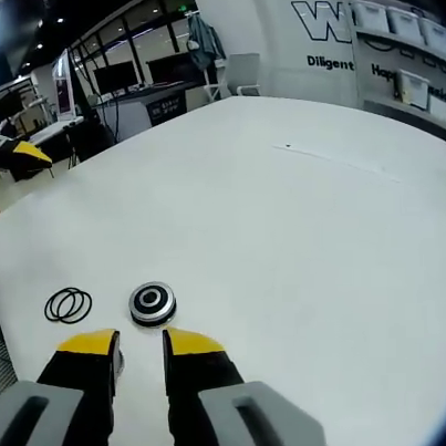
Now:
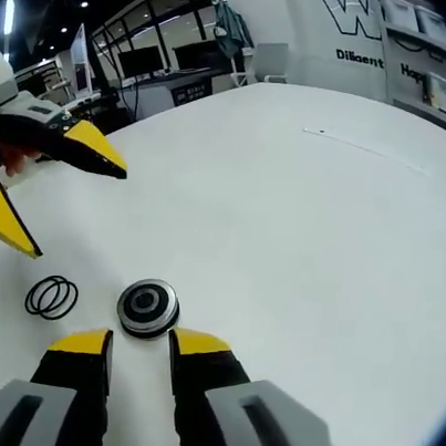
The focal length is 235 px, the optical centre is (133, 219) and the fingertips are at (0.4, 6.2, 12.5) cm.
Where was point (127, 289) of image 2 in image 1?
[136, 289]
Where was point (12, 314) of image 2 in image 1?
[34, 324]
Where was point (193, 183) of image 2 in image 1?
[174, 200]
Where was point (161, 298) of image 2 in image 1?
[162, 295]
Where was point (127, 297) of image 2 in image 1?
[136, 295]
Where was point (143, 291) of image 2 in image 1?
[148, 291]
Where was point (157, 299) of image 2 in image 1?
[160, 296]
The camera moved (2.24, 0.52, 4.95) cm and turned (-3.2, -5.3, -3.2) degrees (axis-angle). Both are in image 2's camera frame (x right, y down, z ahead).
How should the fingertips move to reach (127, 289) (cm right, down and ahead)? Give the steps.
Match in image 1: (136, 289)
Lens distortion: small
Corrected for the turn = (136, 289) rotated by (3.2, 5.3, 3.2) degrees = (154, 276)
Parallax in x = 154 − 127 = 27 px
Pixels from centre = 154 − 133 = 21 px
Depth = (focal length × move right − pixels from centre × move ahead) / parallax = (235 × 2.24 − 21 × 4.95) / 27 = (526.4 − 103.95) / 27 = 422.45 / 27 = 15.6 cm
Right of the camera ≈ -0.4 cm
Down from the camera ≈ 4.8 cm
From the fingertips = (right, down, depth) − fingertips = (-0.4, 4.8, 15.6) − (0.4, 6.2, 12.5) = (-0.8, -1.4, 3.1) cm
Would the fingertips close on that exact spot? no
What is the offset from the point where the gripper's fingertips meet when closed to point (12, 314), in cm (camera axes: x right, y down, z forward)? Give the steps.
Match in image 1: (34, 324)
Lens distortion: too large to triangulate
Depth ≈ 19.5 cm
Right of the camera ≈ -11.8 cm
Down from the camera ≈ 9.4 cm
From the fingertips = (right, down, depth) − fingertips = (-11.8, 9.4, 19.5) − (0.4, 6.2, 12.5) = (-12.2, 3.2, 7.0) cm
Would the fingertips close on that exact spot? no
